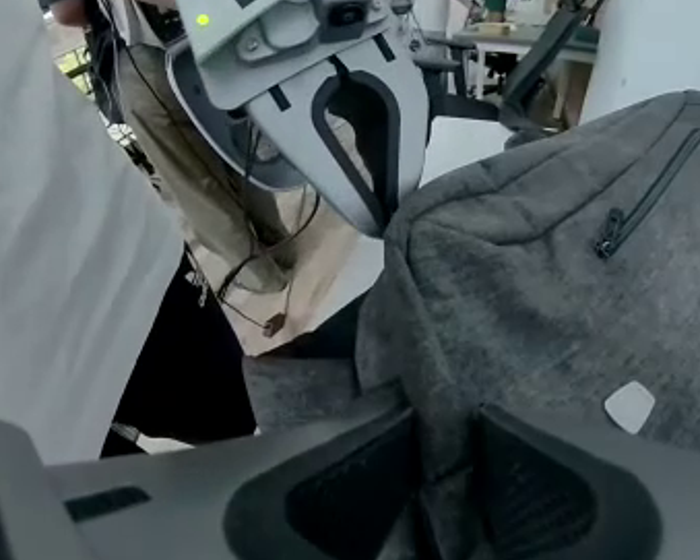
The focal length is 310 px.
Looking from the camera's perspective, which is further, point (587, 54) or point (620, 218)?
point (587, 54)

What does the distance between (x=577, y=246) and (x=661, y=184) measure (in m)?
0.09

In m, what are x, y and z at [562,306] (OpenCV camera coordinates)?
(0.105, 0.016, 0.132)

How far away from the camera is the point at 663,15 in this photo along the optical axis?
1.133 ft

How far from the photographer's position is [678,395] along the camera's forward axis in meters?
0.09

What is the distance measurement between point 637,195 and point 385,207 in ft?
0.56

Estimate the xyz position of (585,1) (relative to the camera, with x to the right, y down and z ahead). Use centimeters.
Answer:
(73.4, -96.2, 60.6)

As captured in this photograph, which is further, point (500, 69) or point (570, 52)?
point (500, 69)

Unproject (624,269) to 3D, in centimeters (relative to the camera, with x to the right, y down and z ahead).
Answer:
(14.9, -0.2, 12.8)

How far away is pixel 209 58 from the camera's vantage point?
129 millimetres

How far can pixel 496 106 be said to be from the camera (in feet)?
3.71

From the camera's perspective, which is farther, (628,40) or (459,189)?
(628,40)

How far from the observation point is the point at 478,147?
12.35 inches

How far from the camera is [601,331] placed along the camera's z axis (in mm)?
119

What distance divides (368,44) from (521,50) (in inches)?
60.87

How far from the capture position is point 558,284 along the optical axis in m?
0.14

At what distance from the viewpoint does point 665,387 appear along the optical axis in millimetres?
90

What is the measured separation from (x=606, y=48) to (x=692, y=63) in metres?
0.34

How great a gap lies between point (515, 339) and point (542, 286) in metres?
0.03

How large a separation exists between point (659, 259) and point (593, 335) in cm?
6.9

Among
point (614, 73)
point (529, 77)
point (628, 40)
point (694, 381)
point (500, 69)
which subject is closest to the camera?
point (694, 381)

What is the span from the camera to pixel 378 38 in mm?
143

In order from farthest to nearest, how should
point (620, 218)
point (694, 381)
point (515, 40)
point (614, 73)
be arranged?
1. point (515, 40)
2. point (614, 73)
3. point (620, 218)
4. point (694, 381)
